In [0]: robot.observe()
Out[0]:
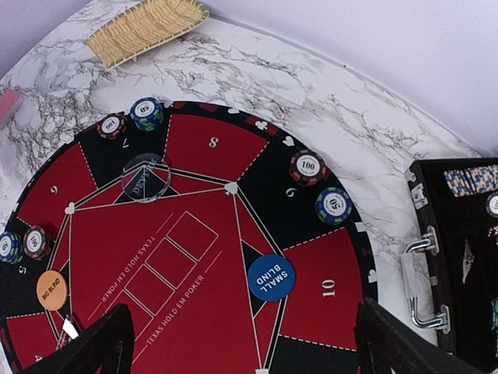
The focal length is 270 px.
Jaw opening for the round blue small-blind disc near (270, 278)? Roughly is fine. 5 cm
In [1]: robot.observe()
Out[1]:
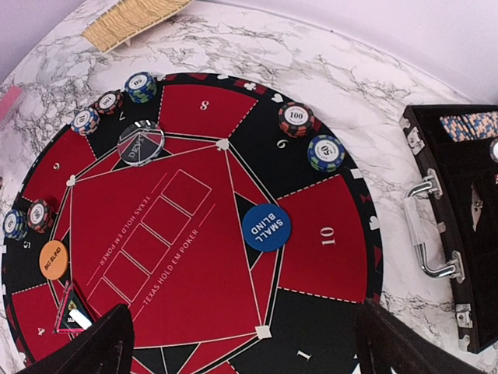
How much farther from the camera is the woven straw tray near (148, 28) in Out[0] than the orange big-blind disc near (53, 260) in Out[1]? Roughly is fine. 17 cm
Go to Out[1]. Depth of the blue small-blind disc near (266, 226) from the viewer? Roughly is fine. 26 cm
